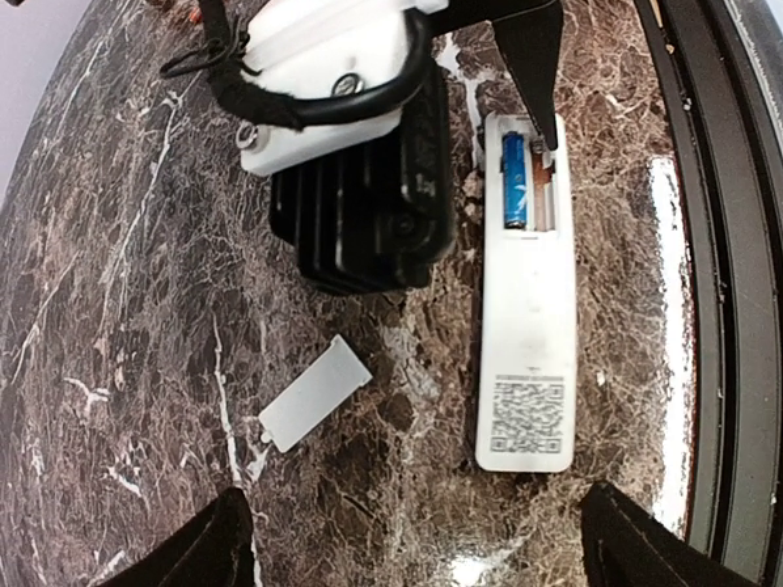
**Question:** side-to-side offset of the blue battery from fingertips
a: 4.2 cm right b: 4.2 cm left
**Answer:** a

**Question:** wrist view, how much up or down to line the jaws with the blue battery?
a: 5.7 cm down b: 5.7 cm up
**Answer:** b

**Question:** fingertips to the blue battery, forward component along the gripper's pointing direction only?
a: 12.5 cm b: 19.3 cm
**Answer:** a

